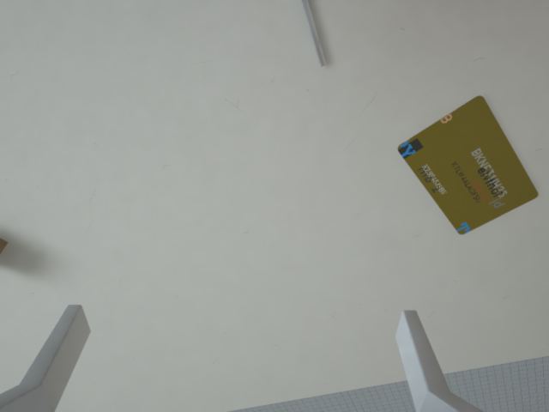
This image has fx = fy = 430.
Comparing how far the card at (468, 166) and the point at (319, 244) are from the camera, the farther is the point at (319, 244).
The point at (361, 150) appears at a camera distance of 260 millimeters.
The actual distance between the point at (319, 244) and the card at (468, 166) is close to 110 millimeters.
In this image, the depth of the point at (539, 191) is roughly 271 millimeters.
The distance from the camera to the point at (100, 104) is 251 millimeters.
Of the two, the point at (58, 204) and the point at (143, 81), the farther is the point at (58, 204).
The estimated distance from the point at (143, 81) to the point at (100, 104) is 31 millimeters.
